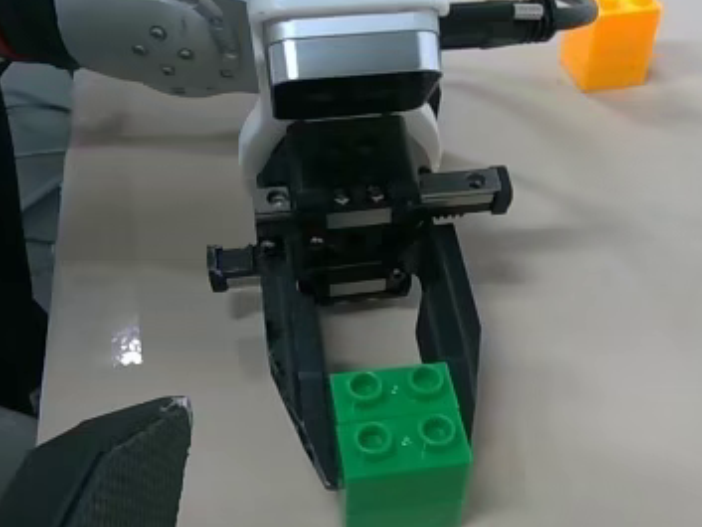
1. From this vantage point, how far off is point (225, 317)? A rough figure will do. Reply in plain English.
About 10 inches.
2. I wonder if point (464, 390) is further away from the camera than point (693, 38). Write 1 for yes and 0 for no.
0
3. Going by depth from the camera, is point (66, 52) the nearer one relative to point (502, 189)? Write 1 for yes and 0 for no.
0
